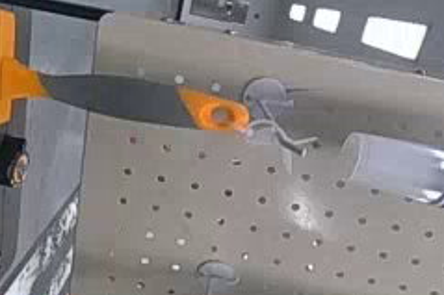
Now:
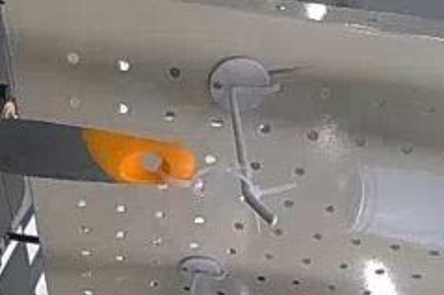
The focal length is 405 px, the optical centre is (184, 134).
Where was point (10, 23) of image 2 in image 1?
[101, 39]
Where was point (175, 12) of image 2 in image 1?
[220, 41]
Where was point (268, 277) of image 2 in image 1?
[274, 287]
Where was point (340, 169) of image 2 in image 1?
[337, 176]
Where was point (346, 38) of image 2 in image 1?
[341, 68]
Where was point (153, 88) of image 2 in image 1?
hidden
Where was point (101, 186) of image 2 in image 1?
[142, 184]
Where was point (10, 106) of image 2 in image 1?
[23, 159]
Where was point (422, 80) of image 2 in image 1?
[395, 103]
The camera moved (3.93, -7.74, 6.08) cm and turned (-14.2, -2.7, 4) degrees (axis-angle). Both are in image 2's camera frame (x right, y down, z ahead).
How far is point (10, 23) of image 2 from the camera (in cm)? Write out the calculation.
Same point in image 1: (101, 39)
Lens distortion: small
With the camera's turn undone = (101, 39) rotated by (14.2, 2.7, -4) degrees = (103, -68)
Shift in x = 103 - 10 = 93 px
Pixels from centre = 103 - 184 = -81 px
Depth = (focal length * move right - pixels from centre * move ahead) / shift = (405 * 3.93 - (-81) * 6.08) / 93 = (1591.65 - (-492.48)) / 93 = 2084.13 / 93 = 22.4 cm
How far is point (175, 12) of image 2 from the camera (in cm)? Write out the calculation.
Same point in image 1: (220, 41)
Lens distortion: small
With the camera's turn undone = (220, 41) rotated by (14.2, 2.7, -4) degrees = (233, -78)
Shift in y = -78 - 12 = -90 px
Pixels from centre = -78 - 134 = -212 px
Depth = (focal length * move down - pixels from centre * move ahead) / shift = (405 * (-7.74) - (-212) * 6.08) / (-90) = (-3134.7 - (-1288.96)) / (-90) = -1845.74 / (-90) = 20.5 cm
